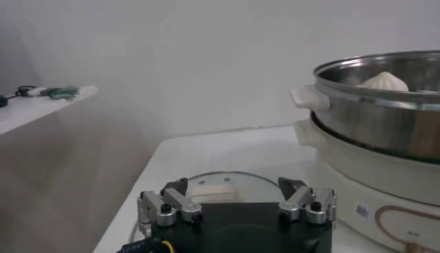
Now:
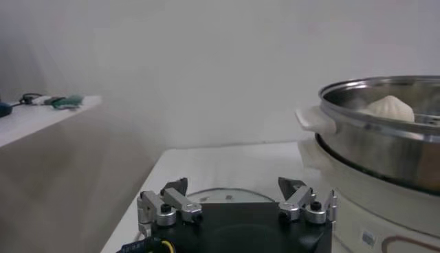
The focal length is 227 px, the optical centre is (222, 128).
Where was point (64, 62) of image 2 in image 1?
[58, 53]
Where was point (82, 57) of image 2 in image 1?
[75, 47]
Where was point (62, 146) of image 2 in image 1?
[61, 139]
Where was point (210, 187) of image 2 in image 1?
[209, 171]
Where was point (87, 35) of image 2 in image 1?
[79, 24]
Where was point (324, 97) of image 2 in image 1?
[319, 75]
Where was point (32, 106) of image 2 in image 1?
[28, 97]
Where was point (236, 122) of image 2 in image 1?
[233, 108]
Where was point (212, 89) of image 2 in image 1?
[208, 76]
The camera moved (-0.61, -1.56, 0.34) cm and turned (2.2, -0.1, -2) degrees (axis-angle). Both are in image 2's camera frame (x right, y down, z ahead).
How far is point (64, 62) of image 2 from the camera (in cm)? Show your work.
Match in image 1: (58, 53)
Lens distortion: small
Corrected for the turn = (58, 53) rotated by (-2.2, 0.1, 2) degrees = (63, 57)
Shift in y = 57 - 62 = -5 px, too small to triangulate
Estimated depth ~ 65.0 cm
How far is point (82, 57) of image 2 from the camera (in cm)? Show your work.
Match in image 1: (75, 47)
Lens distortion: small
Corrected for the turn = (75, 47) rotated by (-2.2, 0.1, 2) degrees = (80, 52)
Shift in y = 52 - 57 = -5 px, too small to triangulate
Estimated depth ~ 64.3 cm
